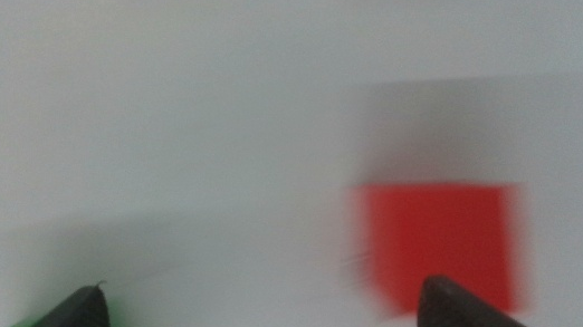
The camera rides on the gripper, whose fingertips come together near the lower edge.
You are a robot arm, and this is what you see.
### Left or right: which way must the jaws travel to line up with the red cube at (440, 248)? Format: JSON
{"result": "right"}

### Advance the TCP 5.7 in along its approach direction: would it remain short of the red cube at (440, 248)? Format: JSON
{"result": false}

